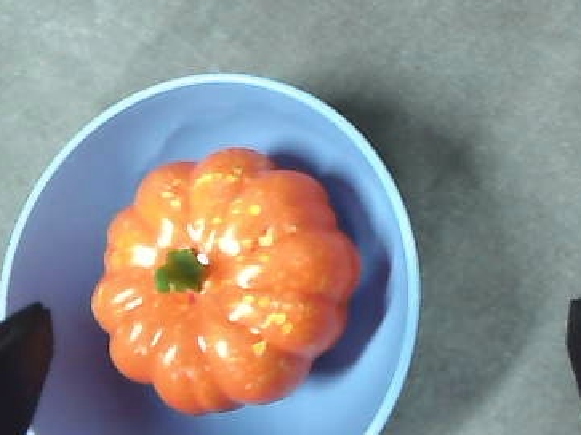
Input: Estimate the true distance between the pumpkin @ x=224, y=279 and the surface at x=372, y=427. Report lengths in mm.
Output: ~57 mm
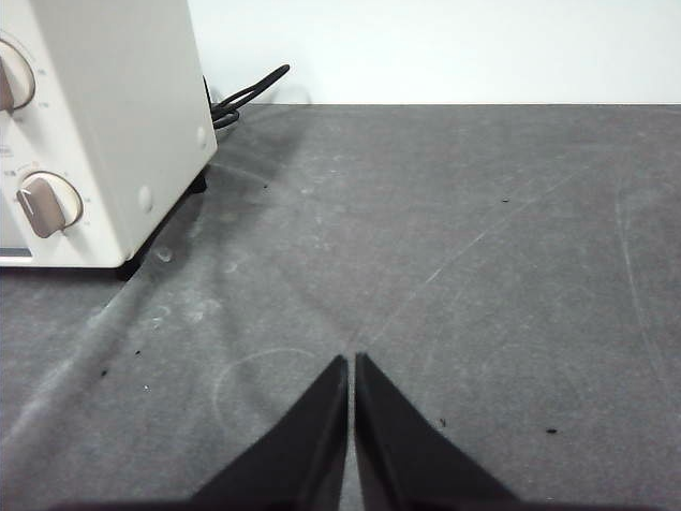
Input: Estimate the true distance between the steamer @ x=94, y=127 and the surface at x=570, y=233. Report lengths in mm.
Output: ~346 mm
